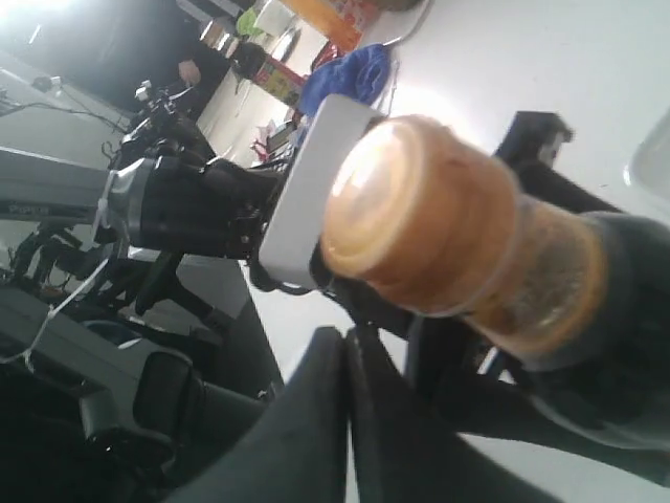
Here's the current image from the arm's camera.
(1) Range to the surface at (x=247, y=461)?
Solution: 6.6 cm.
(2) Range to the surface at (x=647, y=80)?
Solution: 36.7 cm.
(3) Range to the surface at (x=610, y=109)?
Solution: 38.1 cm.
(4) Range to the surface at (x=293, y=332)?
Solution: 59.3 cm.
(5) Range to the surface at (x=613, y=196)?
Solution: 34.4 cm.
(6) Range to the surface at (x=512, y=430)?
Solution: 17.4 cm.
